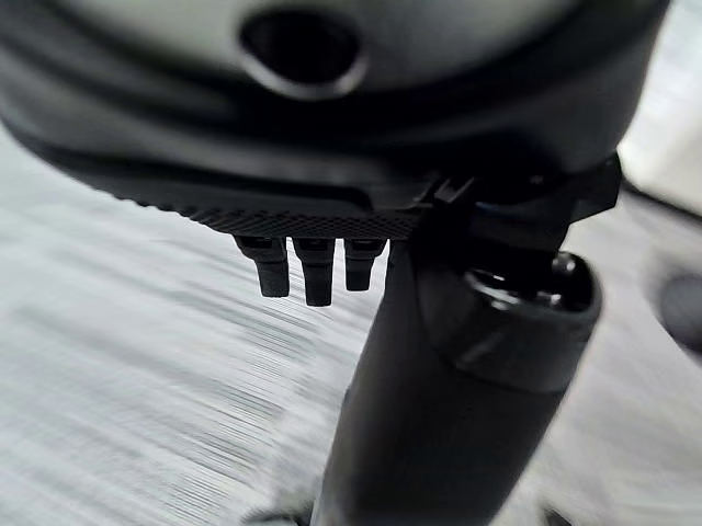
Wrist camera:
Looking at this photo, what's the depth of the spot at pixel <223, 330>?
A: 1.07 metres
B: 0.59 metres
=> B
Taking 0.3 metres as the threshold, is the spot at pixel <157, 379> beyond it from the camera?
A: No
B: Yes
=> B
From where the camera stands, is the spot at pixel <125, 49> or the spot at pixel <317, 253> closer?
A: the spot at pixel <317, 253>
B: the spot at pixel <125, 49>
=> B
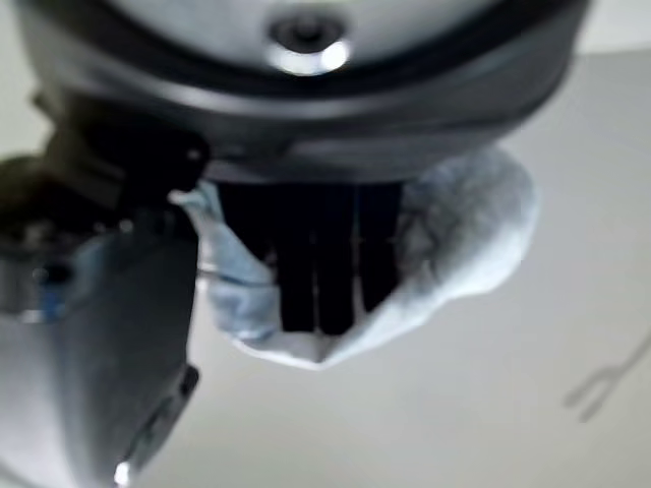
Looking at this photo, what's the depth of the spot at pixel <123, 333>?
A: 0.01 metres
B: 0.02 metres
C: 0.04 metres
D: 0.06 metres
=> D
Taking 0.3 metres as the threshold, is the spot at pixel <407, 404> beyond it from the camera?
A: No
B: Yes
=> B
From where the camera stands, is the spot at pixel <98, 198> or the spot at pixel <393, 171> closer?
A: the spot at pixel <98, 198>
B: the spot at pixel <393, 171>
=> A
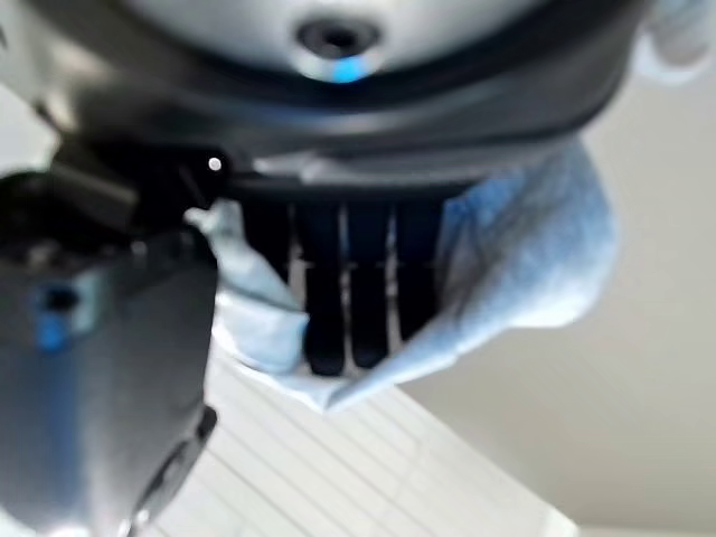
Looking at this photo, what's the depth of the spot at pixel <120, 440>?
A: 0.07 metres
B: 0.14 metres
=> A
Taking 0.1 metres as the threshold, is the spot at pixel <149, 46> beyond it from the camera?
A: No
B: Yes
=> A
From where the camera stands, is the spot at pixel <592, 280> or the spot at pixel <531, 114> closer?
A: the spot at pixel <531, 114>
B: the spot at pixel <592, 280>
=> A
